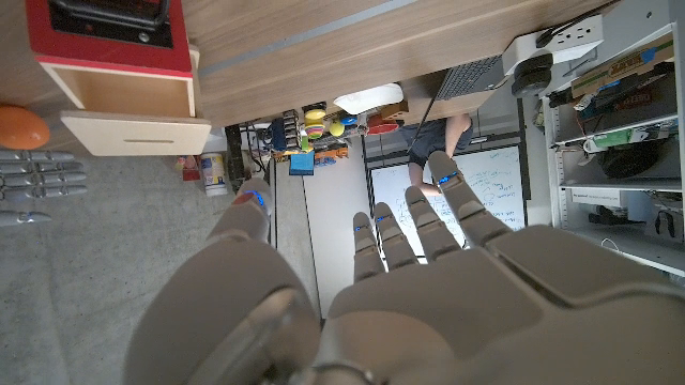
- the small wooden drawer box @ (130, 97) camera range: 31cm
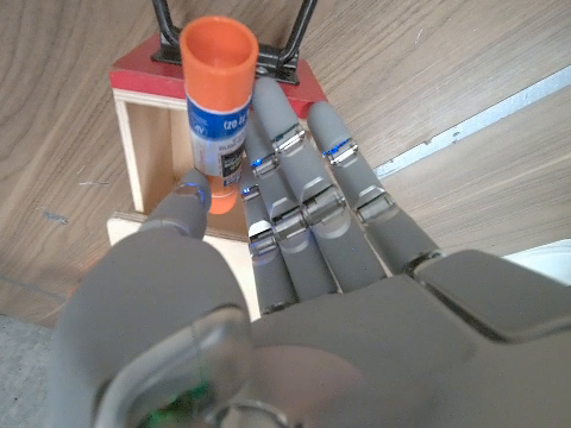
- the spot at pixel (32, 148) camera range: 25cm
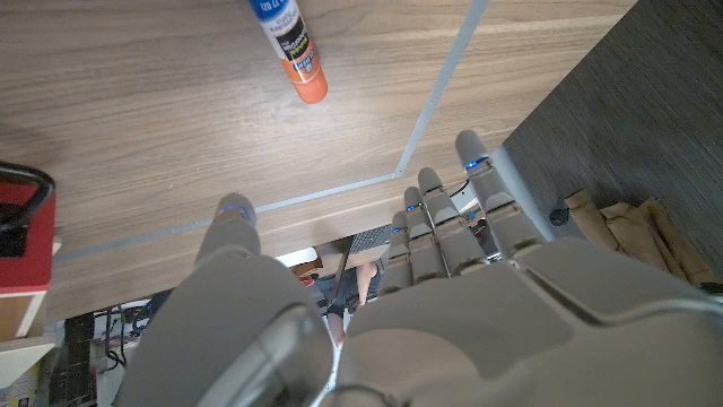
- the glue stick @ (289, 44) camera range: 17cm
